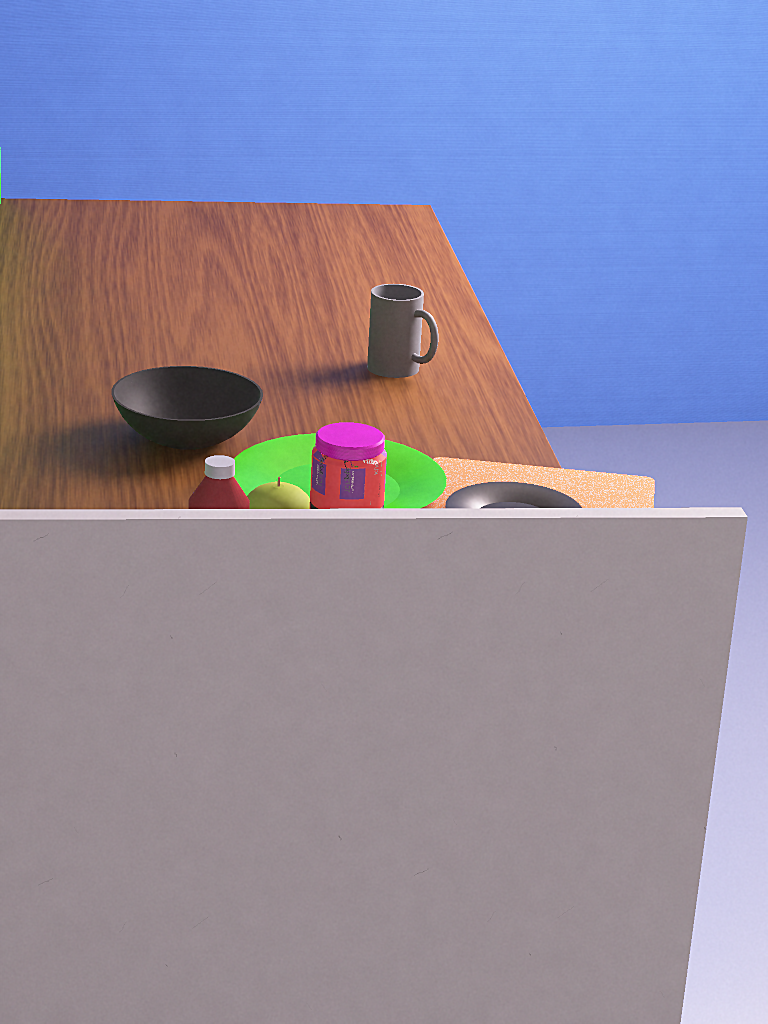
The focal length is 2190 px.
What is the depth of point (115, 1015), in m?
2.022
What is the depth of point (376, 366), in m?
2.822
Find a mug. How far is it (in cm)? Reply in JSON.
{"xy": [398, 331], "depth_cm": 279.4}
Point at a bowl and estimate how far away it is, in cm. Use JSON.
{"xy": [187, 403], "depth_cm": 265.3}
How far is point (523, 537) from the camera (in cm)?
187.0
